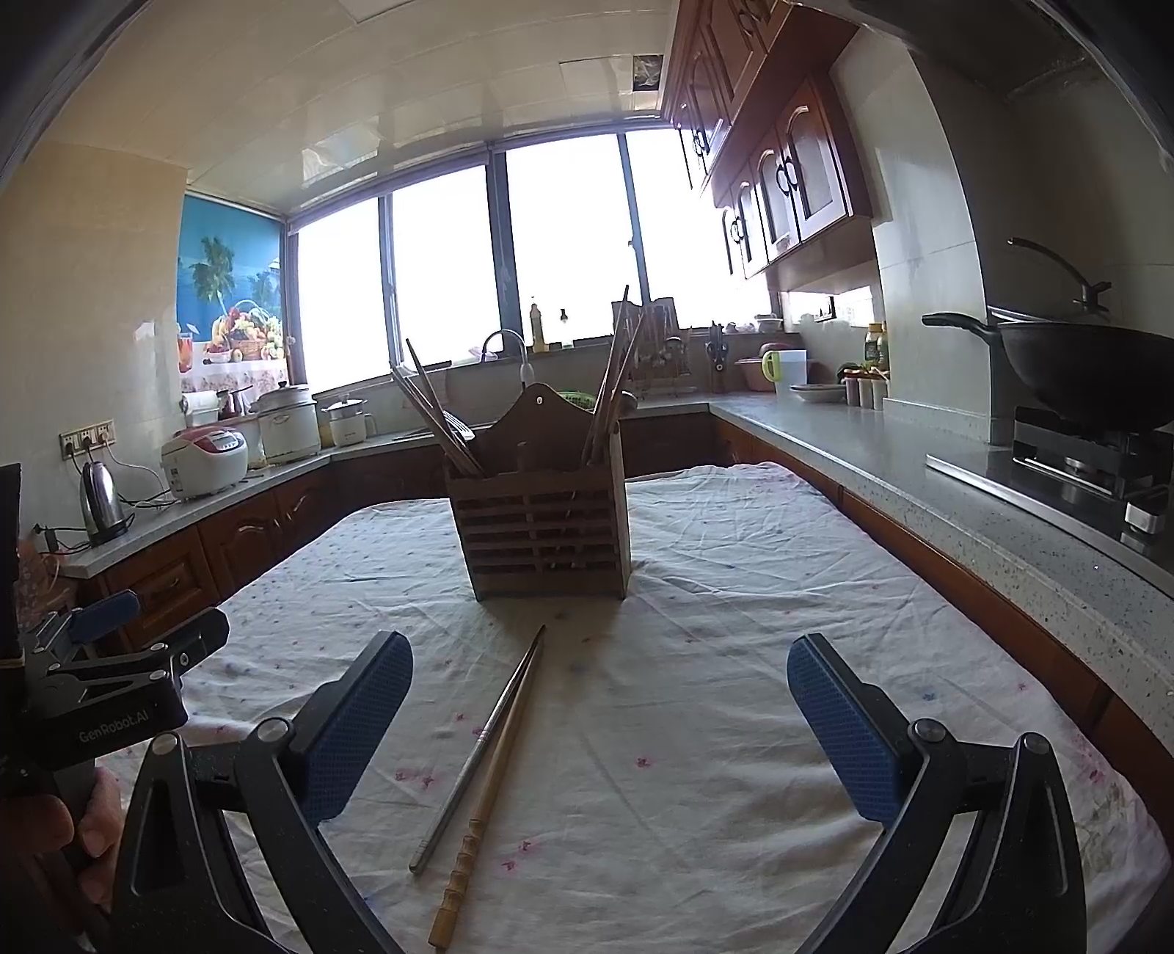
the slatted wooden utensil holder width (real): 15 cm
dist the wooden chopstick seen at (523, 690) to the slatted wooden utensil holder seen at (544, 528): 15 cm
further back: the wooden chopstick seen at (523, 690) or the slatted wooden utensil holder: the slatted wooden utensil holder
